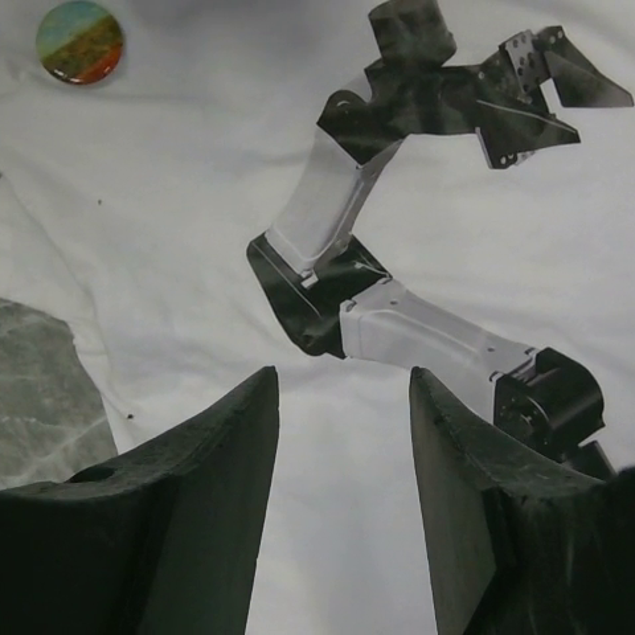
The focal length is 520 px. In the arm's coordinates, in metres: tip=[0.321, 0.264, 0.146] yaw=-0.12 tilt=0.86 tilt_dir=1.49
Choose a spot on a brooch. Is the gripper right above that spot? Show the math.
Brooch: pixel (80, 42)
Where the gripper would land: (366, 344)
Error right in the picture ≈ -0.148 m
Error up in the picture ≈ 0.156 m
Picture right, in the arm's axes = (cos(yaw), sin(yaw)) = (cos(-0.12), sin(-0.12)) = (0.993, -0.120)
Picture up, in the arm's axes = (-sin(yaw), cos(yaw)) = (0.120, 0.993)
Move = error right × picture right + error up × picture up = -0.148 × (0.993, -0.120) + 0.156 × (0.120, 0.993) = (-0.128, 0.173) m
Target = tip + move = (0.321, 0.264) + (-0.128, 0.173) = (0.193, 0.437) m
Length of the move = √((-0.128)² + 0.173²) = 0.215 m
Lined up (within 0.02 m)? 0.215 ≥ 0.02, so no
